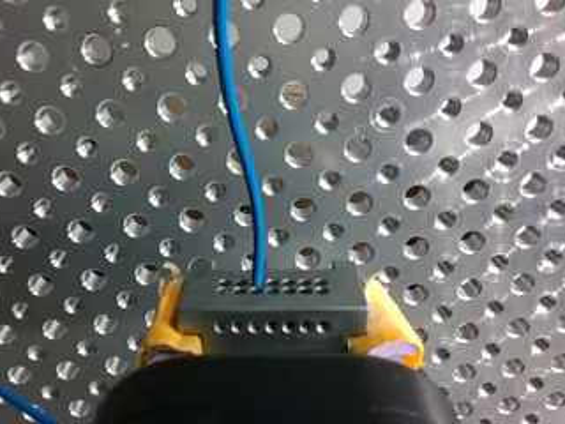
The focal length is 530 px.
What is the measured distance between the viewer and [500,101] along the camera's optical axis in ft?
0.587

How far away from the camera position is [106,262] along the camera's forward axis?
0.194 meters

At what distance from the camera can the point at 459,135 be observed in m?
0.182

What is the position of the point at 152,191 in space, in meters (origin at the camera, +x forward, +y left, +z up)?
(0.185, 0.045, 0.007)

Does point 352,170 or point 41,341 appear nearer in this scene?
point 352,170

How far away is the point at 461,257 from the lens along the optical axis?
0.201 metres

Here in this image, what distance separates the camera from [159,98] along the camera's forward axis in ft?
0.565

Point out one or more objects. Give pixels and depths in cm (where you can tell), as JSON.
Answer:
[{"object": "dark connector", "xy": [272, 299], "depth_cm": 11.8}, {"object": "blue cable", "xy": [244, 151]}]

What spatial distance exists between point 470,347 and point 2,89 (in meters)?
0.197

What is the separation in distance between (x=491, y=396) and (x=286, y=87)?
6.17 inches

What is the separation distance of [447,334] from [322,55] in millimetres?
120

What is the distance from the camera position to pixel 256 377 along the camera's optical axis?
0.074m

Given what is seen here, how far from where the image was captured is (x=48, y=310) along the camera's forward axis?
20.1 centimetres

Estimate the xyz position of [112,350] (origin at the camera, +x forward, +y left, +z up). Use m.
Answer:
(0.209, 0.068, -0.055)

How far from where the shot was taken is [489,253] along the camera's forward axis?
7.90 inches

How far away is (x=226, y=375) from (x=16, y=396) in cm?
18.2
